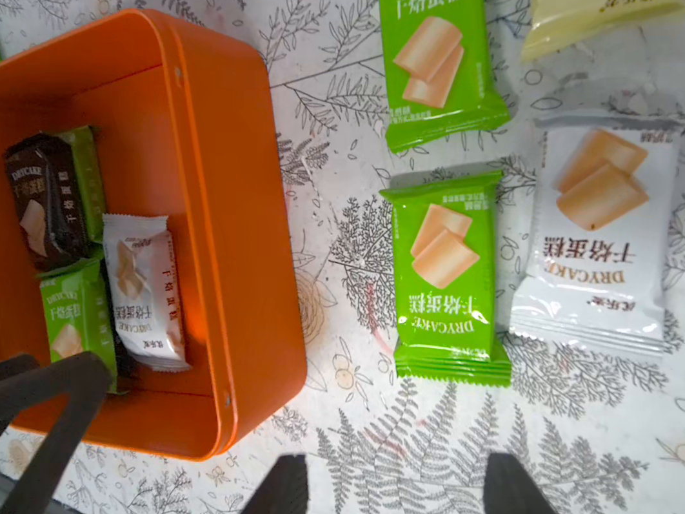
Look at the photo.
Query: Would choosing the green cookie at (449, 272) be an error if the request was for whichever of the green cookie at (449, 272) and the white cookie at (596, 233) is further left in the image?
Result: no
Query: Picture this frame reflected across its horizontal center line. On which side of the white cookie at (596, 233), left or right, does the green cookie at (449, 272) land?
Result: left
